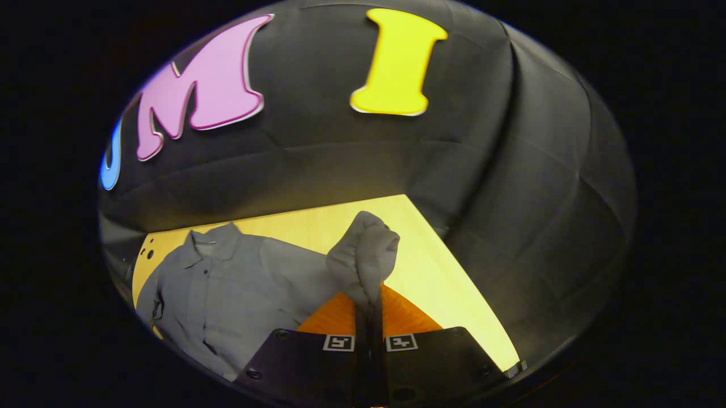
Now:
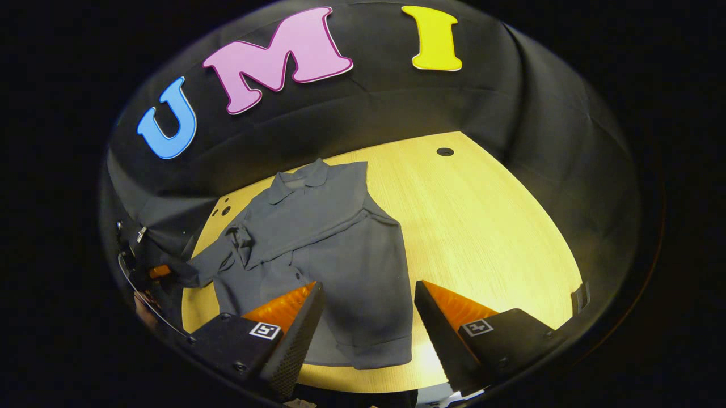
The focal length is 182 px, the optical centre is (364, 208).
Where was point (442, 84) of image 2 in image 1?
[390, 134]
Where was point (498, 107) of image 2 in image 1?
[460, 164]
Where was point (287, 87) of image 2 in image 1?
[186, 134]
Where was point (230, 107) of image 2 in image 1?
[139, 152]
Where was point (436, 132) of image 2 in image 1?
[374, 197]
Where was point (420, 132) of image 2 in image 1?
[352, 197]
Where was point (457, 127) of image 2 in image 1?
[402, 189]
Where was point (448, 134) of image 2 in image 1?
[388, 198]
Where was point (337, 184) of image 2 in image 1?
[239, 265]
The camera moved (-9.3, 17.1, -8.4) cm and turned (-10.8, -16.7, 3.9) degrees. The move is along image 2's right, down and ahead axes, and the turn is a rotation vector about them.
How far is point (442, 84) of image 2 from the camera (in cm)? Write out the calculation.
Same point in image 1: (390, 134)
Lens distortion: too large to triangulate
Depth ≈ 39.0 cm
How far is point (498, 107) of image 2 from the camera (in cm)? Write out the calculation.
Same point in image 1: (460, 164)
Lens distortion: too large to triangulate
Depth ≈ 44.2 cm
